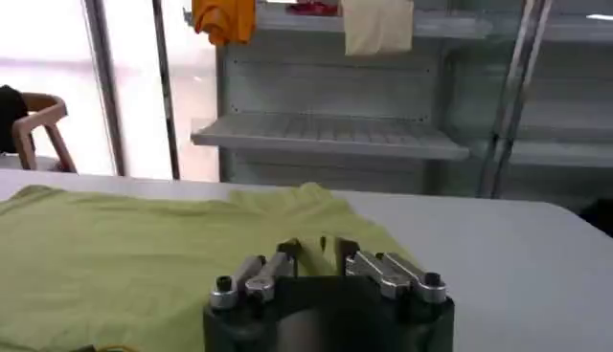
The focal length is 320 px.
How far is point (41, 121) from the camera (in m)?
1.292
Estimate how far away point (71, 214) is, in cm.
40.0
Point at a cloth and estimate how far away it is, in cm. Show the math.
Position in the image: (377, 21)
Endpoints: (344, 27), (412, 27)
Apparent size = 412 - 344 = 68 px
Physical size ≈ 19.4 cm
Depth = focal length · physical size / apparent size = 320 · 19.4 / 68 = 91.3 cm
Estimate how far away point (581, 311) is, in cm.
28.0
